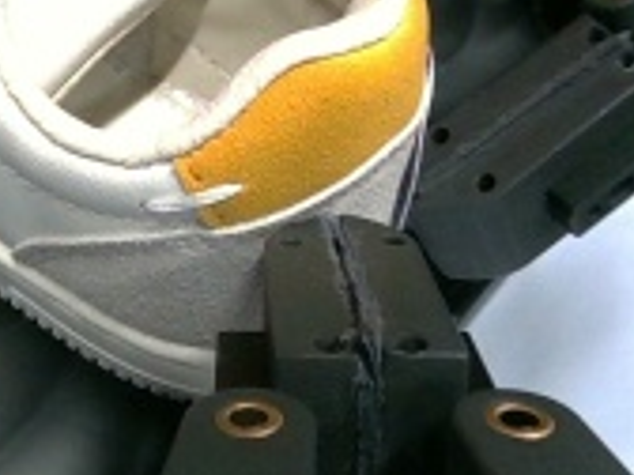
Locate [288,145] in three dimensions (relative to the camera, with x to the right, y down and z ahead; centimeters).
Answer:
(-0.4, -1.3, 11.9)

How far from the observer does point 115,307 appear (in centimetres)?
13.6

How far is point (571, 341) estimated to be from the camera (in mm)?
291

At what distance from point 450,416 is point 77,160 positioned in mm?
70

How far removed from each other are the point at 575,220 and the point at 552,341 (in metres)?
0.17

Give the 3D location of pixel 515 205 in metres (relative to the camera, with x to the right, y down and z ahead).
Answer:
(0.030, -0.005, 0.130)

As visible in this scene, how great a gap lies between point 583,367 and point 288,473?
0.24 metres

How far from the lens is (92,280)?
133 millimetres

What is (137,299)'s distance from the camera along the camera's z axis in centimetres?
13.4

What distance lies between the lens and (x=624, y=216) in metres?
0.33

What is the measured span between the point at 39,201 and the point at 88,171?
0.46 inches

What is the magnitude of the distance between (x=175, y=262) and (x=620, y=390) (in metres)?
0.20

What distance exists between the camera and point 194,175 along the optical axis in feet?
0.39

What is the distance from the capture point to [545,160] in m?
0.13

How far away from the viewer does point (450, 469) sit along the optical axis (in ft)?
0.23

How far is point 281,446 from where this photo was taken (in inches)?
2.57

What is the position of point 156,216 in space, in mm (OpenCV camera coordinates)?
(-24, -3, 122)
